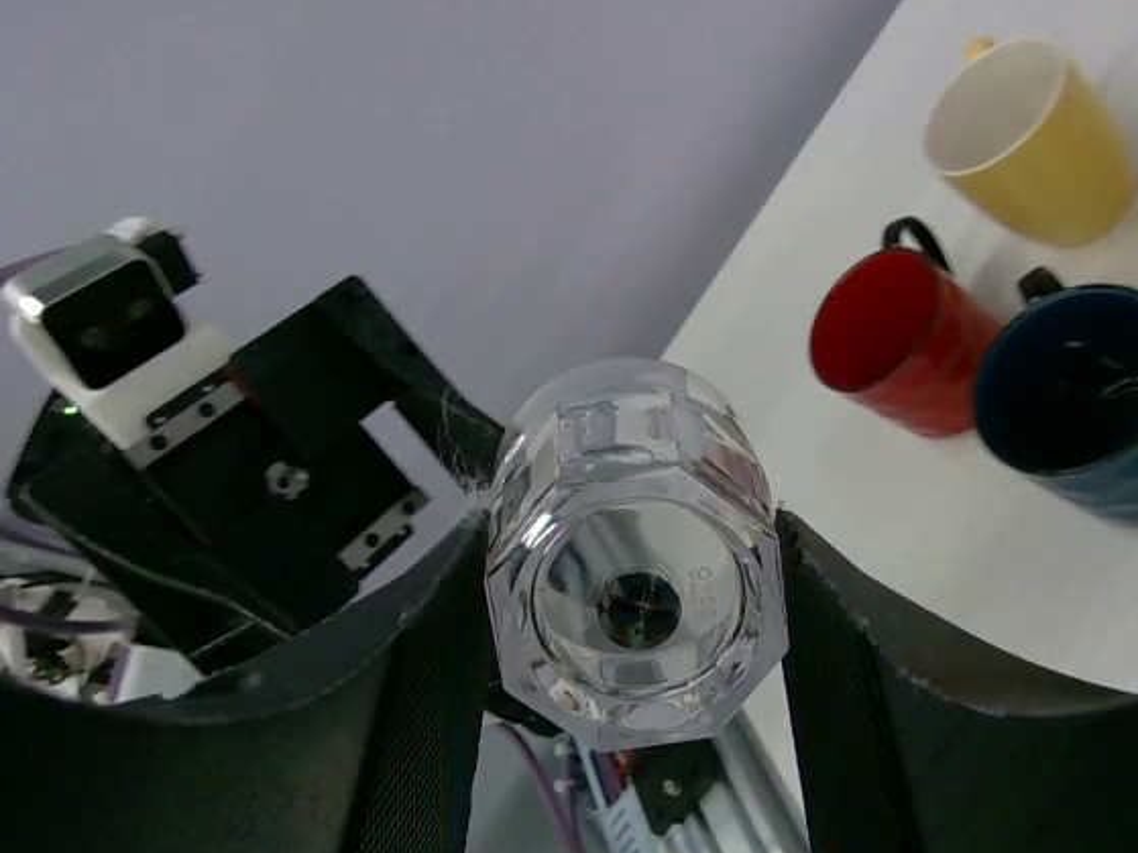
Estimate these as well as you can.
> From end to end, how long is the pale yellow mug at (988, 137)? In centimeters, please. Use a full sentence.
The overall length of the pale yellow mug at (988, 137) works out to 11.6 centimeters.
> How far into the scene is the red mug at (870, 336), counting from the camera? In centimeters, please. Use a full sentence.
The distance from the camera to the red mug at (870, 336) is 49.1 centimeters.
> How far from the pale yellow mug at (988, 137) is the dark blue mug at (1102, 406)? In centimeters, please. Use a full sentence.
From the dark blue mug at (1102, 406) to the pale yellow mug at (988, 137) it is 16.9 centimeters.
> Which is nearer in depth, the pale yellow mug at (988, 137) or the dark blue mug at (1102, 406)? Use a full sentence.
Measured from the camera, the closer of the pale yellow mug at (988, 137) and the dark blue mug at (1102, 406) is the dark blue mug.
